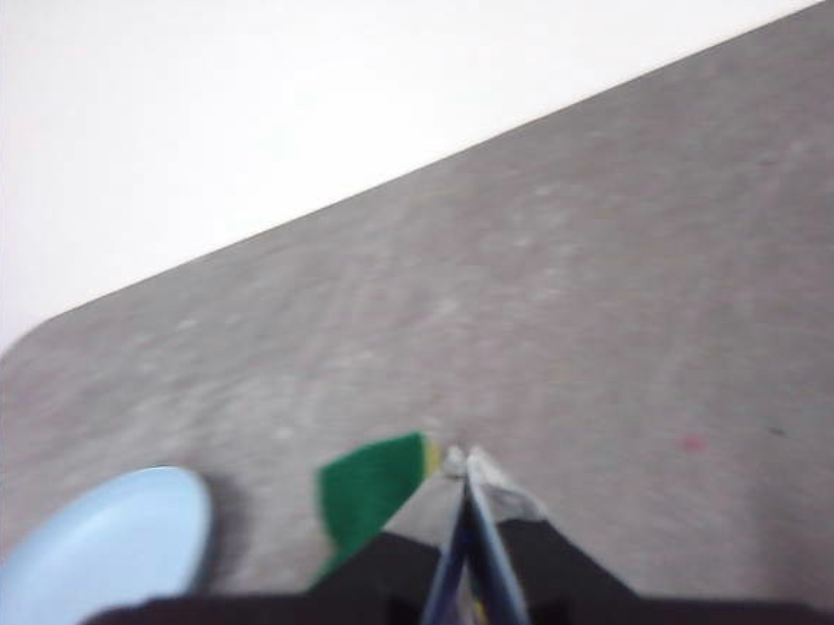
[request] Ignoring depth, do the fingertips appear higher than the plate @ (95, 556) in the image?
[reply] yes
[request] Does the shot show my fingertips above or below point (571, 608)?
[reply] above
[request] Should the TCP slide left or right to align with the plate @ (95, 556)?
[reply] left
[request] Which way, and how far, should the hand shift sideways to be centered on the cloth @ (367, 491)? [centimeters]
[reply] left 5.1
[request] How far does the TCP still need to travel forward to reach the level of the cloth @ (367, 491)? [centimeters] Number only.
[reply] 17.1
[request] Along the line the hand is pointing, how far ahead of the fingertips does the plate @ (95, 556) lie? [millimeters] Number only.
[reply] 244
